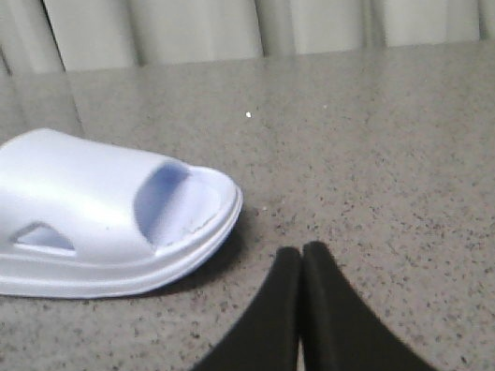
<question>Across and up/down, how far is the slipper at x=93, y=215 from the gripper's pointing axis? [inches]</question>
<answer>It's 3.9 inches to the left and 1.3 inches down in the gripper's frame.</answer>
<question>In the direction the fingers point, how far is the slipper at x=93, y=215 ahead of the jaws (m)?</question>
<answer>Roughly 0.098 meters.</answer>
